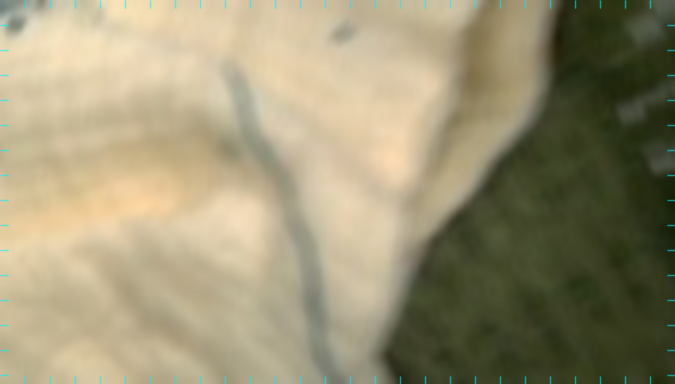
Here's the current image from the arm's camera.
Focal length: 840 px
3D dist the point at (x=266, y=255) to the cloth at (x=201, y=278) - 15 millimeters
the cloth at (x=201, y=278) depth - 175 millimeters
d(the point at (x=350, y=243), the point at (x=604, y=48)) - 67 millimeters
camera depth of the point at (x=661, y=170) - 187 millimeters
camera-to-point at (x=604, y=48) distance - 179 millimeters
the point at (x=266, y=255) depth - 175 millimeters
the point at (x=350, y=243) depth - 177 millimeters
